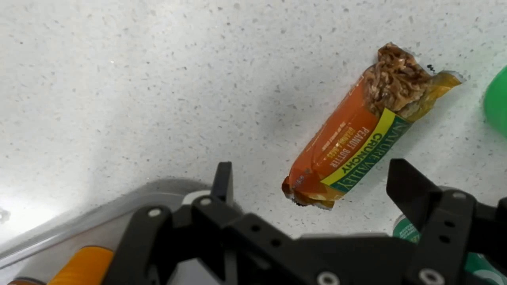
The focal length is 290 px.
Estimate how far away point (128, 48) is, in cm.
18.9
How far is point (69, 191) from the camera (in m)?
0.262
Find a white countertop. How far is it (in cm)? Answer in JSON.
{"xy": [118, 99], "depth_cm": 20.9}
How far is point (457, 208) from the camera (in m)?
0.104
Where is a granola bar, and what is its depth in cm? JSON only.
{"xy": [348, 138], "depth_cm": 18.0}
